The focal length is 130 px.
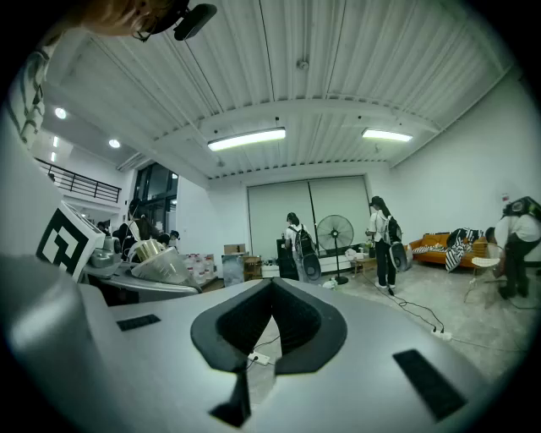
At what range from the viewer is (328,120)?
67.52 inches

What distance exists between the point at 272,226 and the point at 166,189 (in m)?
4.10

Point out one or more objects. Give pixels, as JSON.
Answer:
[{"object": "container", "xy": [158, 263]}]

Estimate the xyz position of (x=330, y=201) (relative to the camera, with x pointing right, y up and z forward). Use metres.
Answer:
(1.565, 0.355, 3.237)

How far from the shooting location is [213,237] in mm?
3213

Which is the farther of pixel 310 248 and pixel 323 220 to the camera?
pixel 323 220

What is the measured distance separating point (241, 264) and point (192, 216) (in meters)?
2.16

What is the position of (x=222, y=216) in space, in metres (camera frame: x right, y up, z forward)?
(-1.335, -0.054, 3.270)

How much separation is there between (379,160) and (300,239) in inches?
133.47

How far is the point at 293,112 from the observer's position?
4.510 ft

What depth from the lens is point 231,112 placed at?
1412 millimetres

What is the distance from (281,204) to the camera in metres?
3.34

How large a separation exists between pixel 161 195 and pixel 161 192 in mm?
140

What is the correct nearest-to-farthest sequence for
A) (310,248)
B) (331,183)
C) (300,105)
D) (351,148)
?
1. (300,105)
2. (310,248)
3. (351,148)
4. (331,183)

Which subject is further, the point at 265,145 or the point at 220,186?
the point at 220,186

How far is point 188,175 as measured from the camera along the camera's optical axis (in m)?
2.53

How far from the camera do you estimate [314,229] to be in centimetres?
316.4

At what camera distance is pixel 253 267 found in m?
2.46
